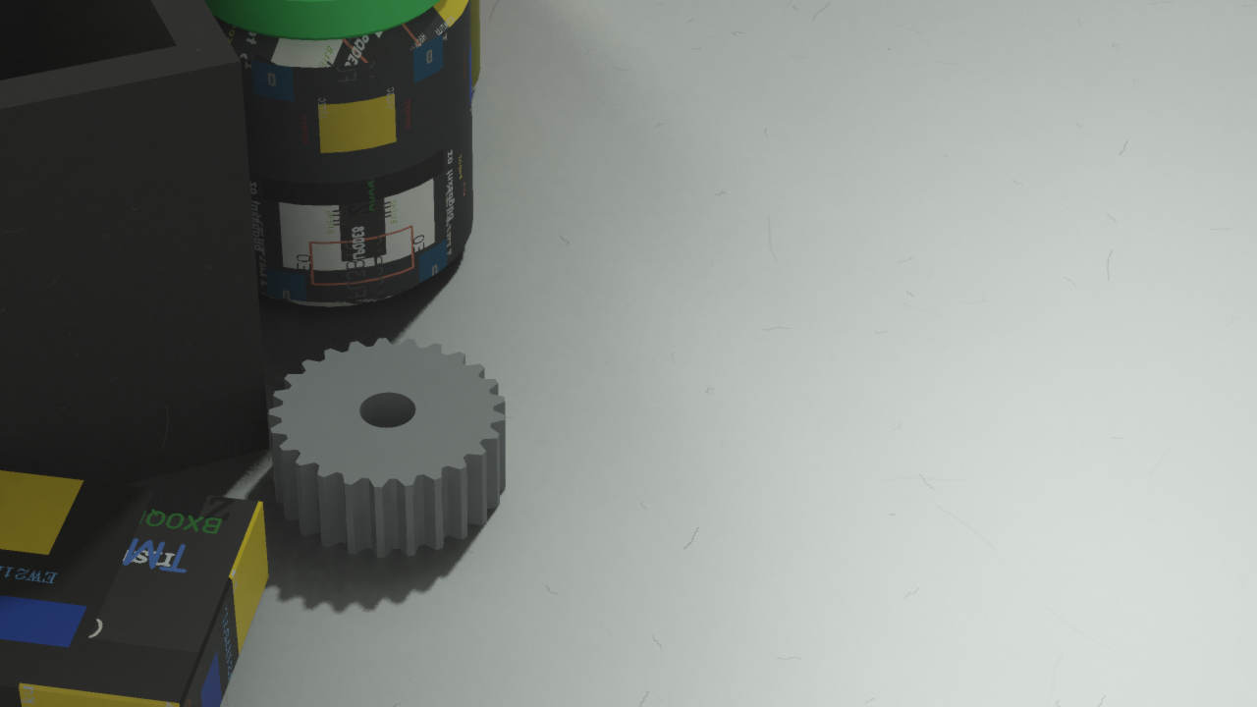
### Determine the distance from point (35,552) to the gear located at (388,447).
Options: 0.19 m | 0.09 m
0.09 m

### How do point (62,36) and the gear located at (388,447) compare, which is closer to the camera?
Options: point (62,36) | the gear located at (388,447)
the gear located at (388,447)

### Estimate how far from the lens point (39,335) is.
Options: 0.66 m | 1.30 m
0.66 m

